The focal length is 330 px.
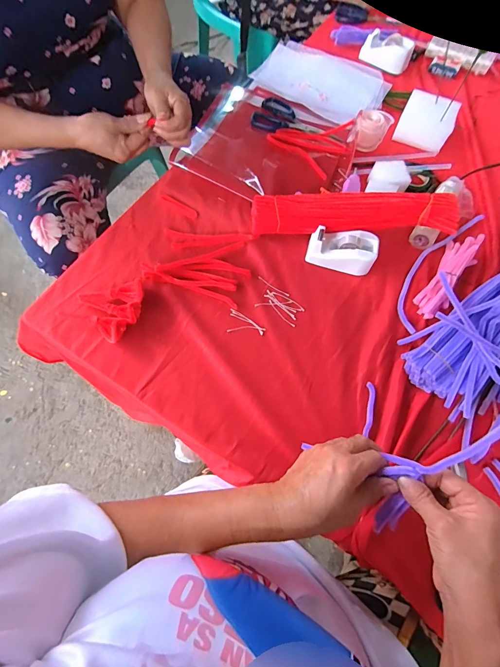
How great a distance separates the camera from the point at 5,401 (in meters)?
1.016

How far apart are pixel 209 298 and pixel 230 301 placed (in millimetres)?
33

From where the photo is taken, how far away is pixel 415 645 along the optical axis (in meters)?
0.372

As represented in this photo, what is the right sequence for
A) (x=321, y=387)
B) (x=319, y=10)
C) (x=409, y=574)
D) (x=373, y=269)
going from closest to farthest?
(x=409, y=574) < (x=321, y=387) < (x=373, y=269) < (x=319, y=10)

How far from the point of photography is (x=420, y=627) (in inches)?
15.08

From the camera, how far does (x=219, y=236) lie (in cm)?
55.8

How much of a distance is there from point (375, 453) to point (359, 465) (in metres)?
0.035

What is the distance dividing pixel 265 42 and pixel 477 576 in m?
1.307

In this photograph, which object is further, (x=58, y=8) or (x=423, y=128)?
(x=423, y=128)

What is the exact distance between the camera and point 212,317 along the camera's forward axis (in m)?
0.503

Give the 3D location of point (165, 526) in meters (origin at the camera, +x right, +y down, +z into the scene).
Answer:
(-0.075, 0.170, 0.293)

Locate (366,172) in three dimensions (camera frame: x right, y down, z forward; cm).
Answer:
(21.3, -29.5, 60.8)

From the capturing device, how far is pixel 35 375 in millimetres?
1037

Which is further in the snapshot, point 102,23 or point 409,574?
point 102,23

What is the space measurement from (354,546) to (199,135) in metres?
0.697

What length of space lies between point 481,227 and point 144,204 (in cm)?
58.9

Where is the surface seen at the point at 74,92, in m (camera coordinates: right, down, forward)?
(-0.302, -0.415, 0.572)

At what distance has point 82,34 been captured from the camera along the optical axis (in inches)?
21.49

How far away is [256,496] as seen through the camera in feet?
1.017

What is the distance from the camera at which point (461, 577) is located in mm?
258

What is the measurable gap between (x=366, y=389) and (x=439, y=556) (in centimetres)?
21.9

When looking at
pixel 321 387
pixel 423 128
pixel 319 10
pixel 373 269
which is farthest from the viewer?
pixel 319 10
